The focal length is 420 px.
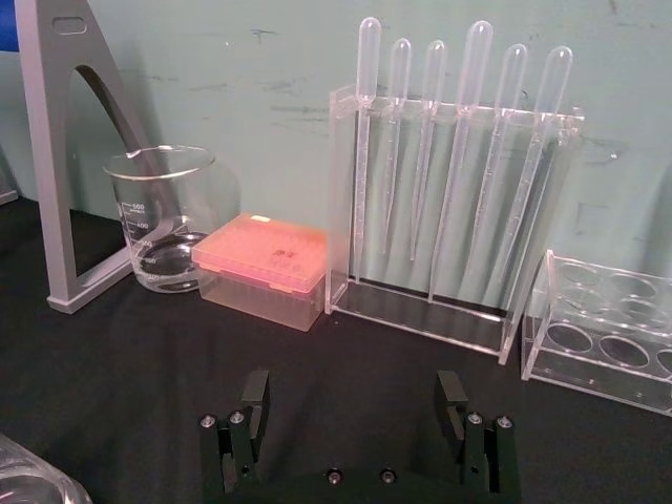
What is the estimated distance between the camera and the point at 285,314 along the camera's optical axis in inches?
13.74

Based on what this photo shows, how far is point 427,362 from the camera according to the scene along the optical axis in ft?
1.05

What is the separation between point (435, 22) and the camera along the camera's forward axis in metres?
0.29

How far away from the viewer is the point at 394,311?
1.222ft

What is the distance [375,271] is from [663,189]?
234mm

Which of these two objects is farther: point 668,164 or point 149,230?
point 149,230

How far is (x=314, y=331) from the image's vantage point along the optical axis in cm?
35.0

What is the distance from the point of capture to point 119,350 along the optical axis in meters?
0.32

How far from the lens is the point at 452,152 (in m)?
0.33

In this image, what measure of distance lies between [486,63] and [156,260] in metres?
0.31

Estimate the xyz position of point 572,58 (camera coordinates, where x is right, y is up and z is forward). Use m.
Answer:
(0.158, 0.128, 0.270)

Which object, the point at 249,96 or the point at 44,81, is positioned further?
the point at 249,96

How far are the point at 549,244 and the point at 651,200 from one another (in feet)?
0.24

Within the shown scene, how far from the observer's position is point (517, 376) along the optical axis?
1.015 feet

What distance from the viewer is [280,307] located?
34.7cm

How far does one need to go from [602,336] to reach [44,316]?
1.491 ft

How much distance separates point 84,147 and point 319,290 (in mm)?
350

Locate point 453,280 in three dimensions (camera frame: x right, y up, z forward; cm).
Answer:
(11.0, -2.6, 38.1)

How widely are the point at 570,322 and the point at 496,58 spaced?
8.06 inches

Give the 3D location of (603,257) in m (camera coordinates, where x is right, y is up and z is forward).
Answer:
(0.214, -0.004, 0.326)
